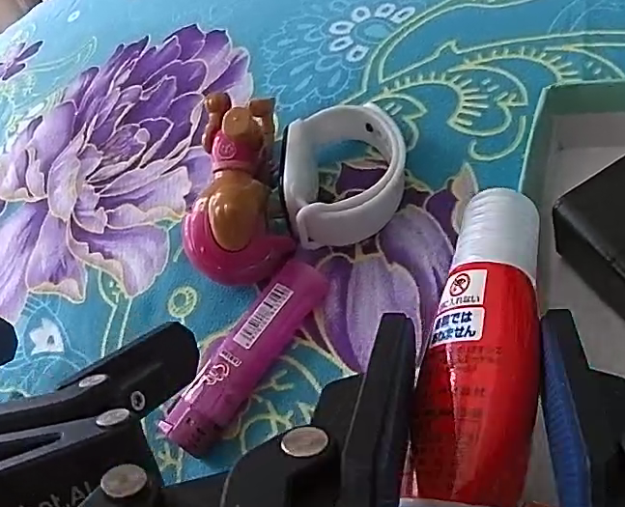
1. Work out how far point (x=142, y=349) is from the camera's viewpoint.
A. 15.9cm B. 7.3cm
A. 15.9cm
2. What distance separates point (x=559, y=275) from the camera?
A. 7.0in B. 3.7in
A. 7.0in
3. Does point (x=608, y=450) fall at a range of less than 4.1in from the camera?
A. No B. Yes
B. Yes
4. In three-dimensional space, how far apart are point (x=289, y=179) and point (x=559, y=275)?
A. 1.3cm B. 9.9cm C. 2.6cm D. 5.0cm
B. 9.9cm
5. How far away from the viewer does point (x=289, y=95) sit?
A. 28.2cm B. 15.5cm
A. 28.2cm
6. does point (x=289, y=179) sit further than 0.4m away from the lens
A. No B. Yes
A. No
